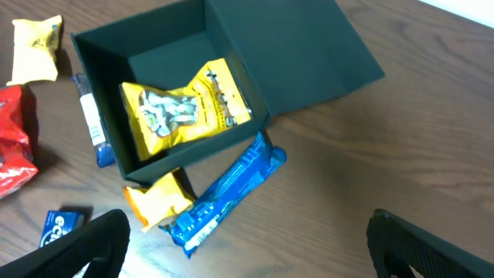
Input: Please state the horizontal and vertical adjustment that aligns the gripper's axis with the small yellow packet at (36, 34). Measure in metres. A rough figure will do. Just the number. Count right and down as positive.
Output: (-0.31, -0.06)
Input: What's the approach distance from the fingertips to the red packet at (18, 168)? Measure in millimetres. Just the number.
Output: 179
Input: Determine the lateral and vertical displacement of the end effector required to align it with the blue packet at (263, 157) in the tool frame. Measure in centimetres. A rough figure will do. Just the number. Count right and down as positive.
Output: (+2, +8)
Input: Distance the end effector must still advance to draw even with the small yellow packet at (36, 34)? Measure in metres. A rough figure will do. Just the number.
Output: 0.32
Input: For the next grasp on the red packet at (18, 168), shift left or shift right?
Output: left
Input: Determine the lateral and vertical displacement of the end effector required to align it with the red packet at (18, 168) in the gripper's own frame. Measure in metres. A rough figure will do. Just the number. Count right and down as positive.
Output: (-0.27, +0.08)
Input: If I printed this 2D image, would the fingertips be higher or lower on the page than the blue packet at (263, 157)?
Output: lower
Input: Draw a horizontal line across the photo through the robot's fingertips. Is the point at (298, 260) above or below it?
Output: below
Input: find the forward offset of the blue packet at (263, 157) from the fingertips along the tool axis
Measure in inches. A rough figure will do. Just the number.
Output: 8
